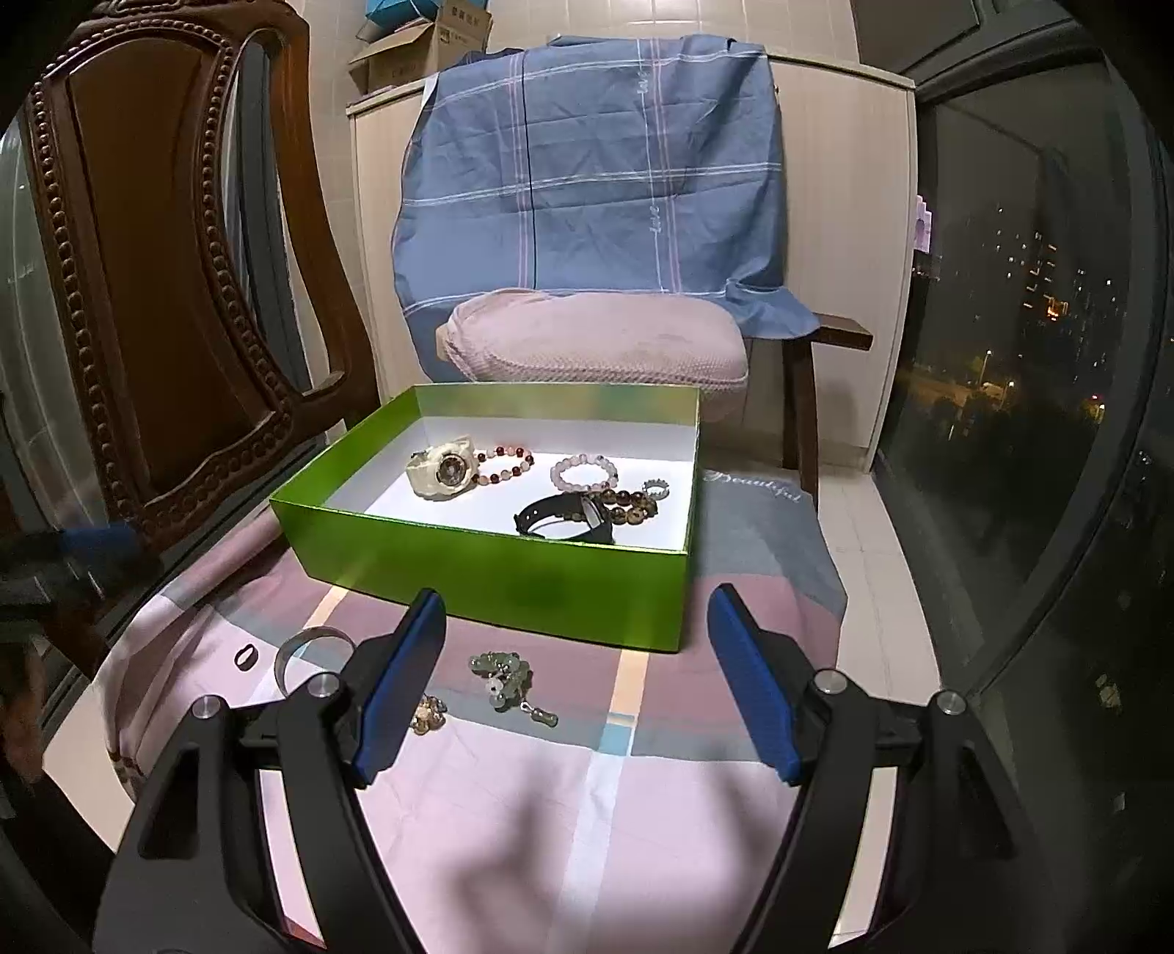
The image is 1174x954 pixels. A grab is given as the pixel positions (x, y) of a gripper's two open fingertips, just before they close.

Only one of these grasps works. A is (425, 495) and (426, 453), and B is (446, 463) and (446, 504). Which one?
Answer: B

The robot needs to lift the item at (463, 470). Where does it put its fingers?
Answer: [[403, 484], [485, 472]]

